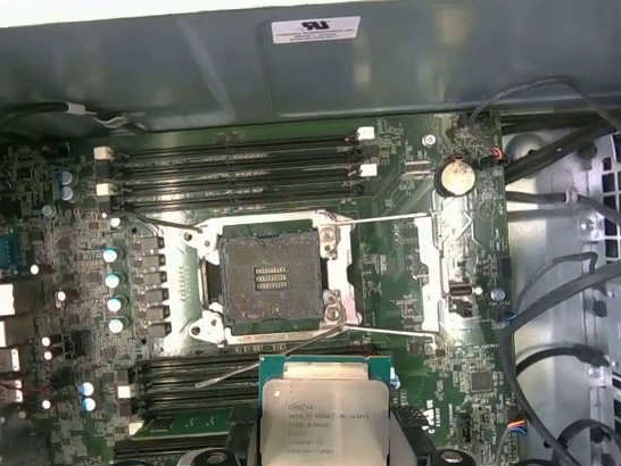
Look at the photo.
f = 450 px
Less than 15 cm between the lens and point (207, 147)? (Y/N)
N.
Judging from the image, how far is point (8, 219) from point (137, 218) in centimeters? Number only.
7.7
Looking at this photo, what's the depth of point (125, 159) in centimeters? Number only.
26.2
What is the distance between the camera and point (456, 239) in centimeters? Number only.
27.3
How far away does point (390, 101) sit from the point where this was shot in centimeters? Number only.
25.4
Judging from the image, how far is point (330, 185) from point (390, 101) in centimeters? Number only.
5.8
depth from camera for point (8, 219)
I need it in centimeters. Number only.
26.2
